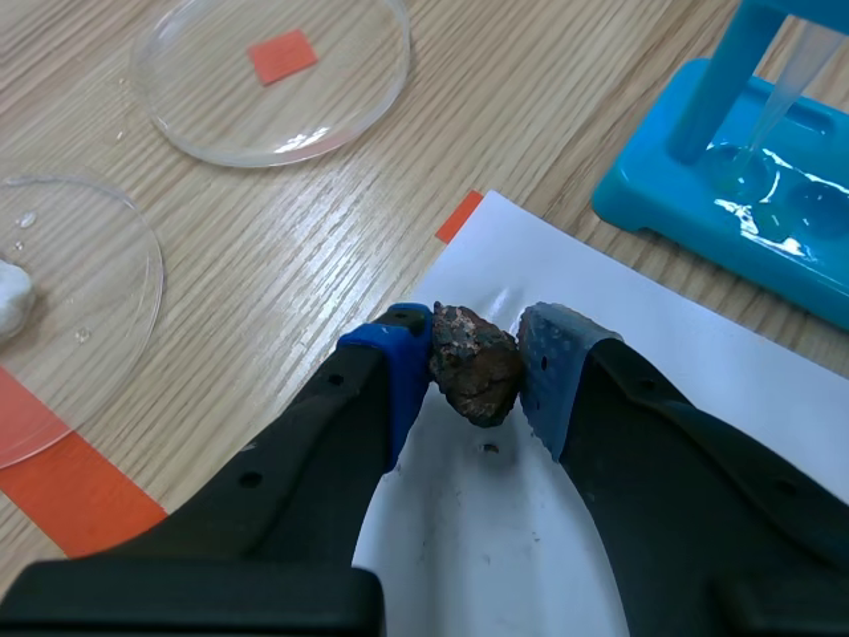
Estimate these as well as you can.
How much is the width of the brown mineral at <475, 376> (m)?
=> 0.023 m
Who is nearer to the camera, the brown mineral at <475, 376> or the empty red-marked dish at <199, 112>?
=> The brown mineral
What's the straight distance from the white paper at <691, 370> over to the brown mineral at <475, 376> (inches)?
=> 2.1 in
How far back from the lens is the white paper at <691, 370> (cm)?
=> 12.6 cm
